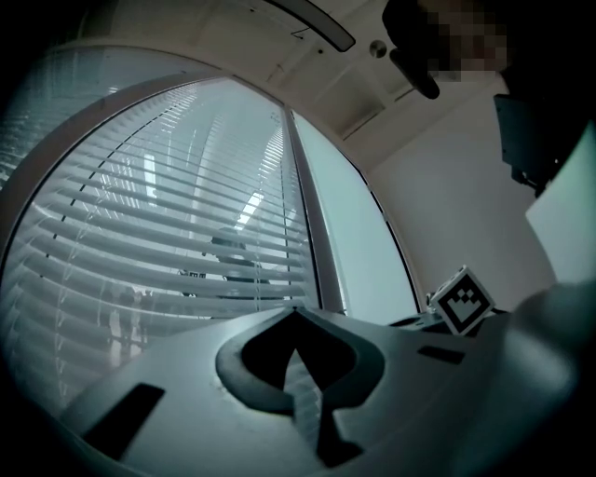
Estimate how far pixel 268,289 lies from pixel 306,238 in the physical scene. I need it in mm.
110
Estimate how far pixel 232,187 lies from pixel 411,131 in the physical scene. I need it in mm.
2195
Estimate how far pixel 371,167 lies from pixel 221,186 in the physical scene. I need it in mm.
1955
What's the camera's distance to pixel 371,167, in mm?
1588
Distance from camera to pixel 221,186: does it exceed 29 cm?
no
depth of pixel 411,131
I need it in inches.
47.0
